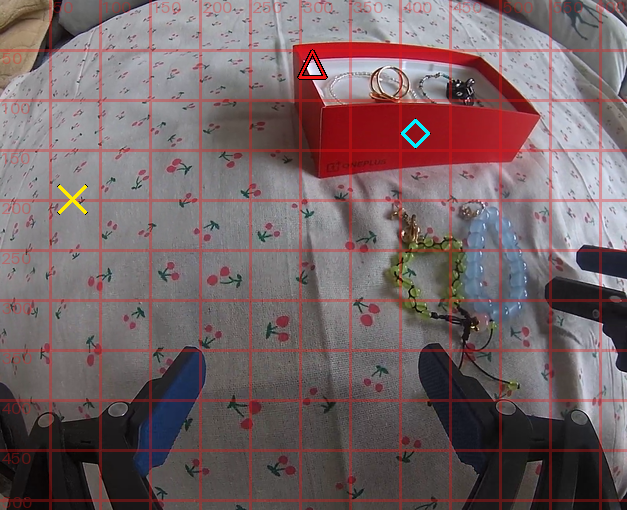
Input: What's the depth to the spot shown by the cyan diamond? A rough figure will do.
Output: 16 cm.
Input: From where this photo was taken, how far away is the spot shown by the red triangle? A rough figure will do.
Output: 18 cm.
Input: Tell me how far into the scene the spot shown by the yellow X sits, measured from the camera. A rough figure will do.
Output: 17 cm.
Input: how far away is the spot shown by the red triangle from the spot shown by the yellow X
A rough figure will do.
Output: 22 cm.
